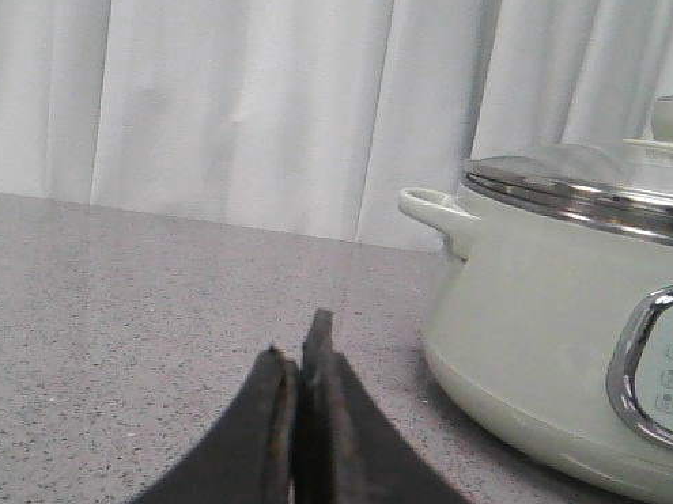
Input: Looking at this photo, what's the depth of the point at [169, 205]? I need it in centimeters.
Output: 78.6 cm or so.
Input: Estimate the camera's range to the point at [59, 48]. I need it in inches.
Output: Maybe 28.7 in.
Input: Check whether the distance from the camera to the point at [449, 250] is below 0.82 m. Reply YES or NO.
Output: YES.
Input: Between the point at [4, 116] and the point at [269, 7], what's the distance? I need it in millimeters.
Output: That's roughly 327 mm.
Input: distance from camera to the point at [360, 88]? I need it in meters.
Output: Looks like 0.754 m.
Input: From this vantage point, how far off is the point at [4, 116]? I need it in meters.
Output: Its depth is about 0.751 m.
